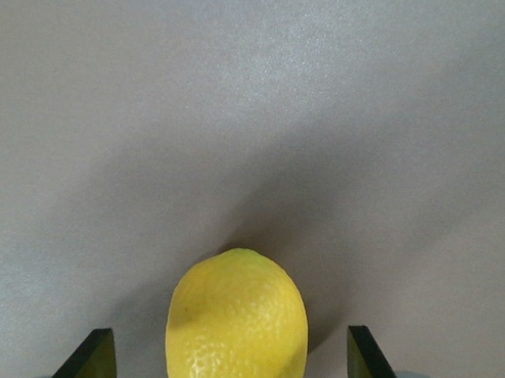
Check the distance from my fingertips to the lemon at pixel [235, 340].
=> My estimate: 0.5 in.
